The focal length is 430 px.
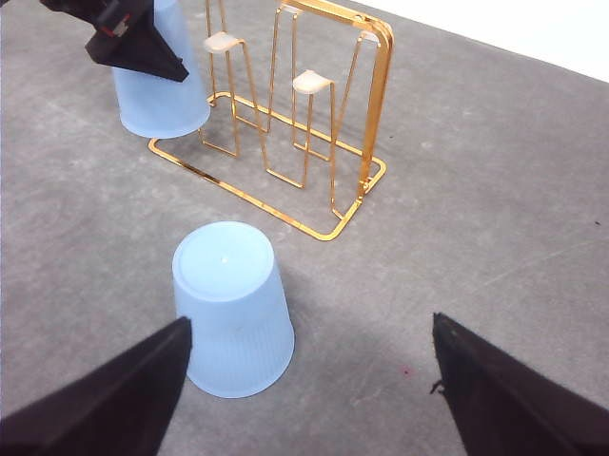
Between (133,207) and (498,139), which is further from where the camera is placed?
(498,139)

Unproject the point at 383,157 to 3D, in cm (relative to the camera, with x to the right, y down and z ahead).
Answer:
(7.7, -7.6, 47.1)

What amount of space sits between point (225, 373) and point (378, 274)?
0.156 metres

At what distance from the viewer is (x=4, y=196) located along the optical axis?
1.330 feet

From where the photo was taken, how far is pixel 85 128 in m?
0.474

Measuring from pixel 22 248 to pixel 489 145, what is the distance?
0.479m

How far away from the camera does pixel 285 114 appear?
1.676 ft

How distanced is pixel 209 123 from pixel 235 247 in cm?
28.6

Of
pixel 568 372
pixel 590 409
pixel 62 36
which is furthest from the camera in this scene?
pixel 62 36

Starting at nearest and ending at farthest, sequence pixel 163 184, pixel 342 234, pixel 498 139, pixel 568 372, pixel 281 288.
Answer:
pixel 281 288, pixel 568 372, pixel 342 234, pixel 163 184, pixel 498 139

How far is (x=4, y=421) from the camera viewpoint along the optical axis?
0.072 meters

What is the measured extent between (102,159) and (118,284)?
16.0 cm

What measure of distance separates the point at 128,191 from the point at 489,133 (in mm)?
402

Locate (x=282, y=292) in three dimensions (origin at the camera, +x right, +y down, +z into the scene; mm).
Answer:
(-20, 42, 277)

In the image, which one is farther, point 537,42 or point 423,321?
point 537,42

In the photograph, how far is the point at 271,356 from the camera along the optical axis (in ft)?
0.944

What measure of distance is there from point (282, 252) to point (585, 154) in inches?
14.54

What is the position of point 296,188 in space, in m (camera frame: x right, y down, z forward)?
(-0.016, -0.039, 0.433)

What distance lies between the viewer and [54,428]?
2.77 inches

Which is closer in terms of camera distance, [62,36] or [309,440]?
[309,440]

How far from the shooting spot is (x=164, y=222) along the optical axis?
0.396m

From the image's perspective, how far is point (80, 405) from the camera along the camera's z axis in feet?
0.256

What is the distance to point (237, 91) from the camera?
0.535 m
